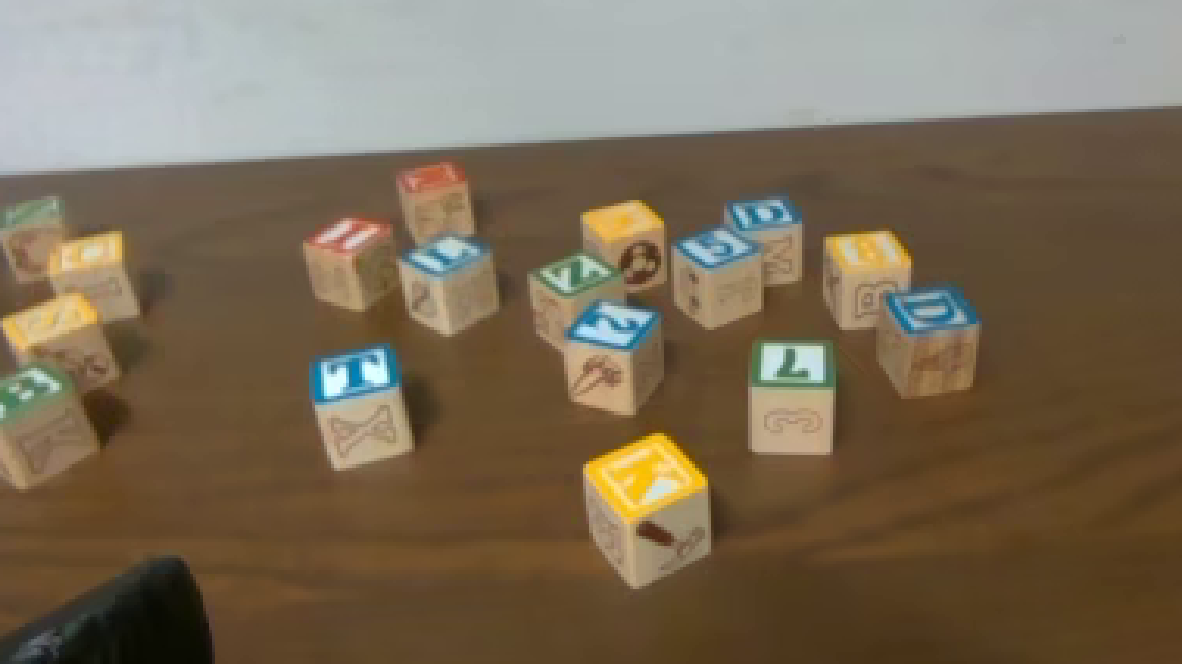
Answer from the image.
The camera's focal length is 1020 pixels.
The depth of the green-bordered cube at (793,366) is 0.36 m.
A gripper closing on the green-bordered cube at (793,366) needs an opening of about 0.03 m.
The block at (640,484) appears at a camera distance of 0.31 m.
